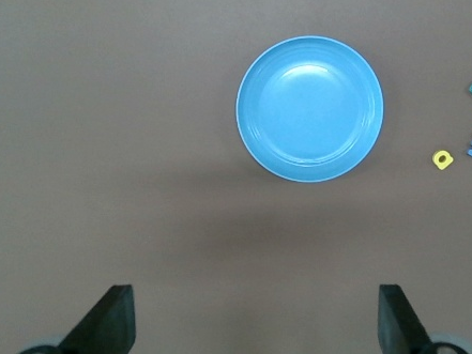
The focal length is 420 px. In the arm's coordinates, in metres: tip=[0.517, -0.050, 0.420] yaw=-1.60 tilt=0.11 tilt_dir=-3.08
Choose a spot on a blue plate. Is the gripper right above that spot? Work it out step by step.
Blue plate: pixel (309, 95)
Where the gripper would land: (273, 124)
Offset right in the image ≈ 0.051 m
Offset up in the image ≈ 0.039 m
Image right, in the arm's axes = (cos(yaw), sin(yaw)) = (cos(-1.60), sin(-1.60)) = (-0.029, -1.000)
Image up, in the arm's axes = (-sin(yaw), cos(yaw)) = (1.000, -0.029)
Move = offset right × image right + offset up × image up = 0.051 × (-0.029, -1.000) + 0.039 × (1.000, -0.029) = (0.038, -0.052) m
Target = tip + move = (0.517, -0.050) + (0.038, -0.052) = (0.555, -0.102) m
Length of the move = √(0.038² + (-0.052)²) = 0.064 m
Lined up (within 0.02 m)? 0.064 ≥ 0.02, so no
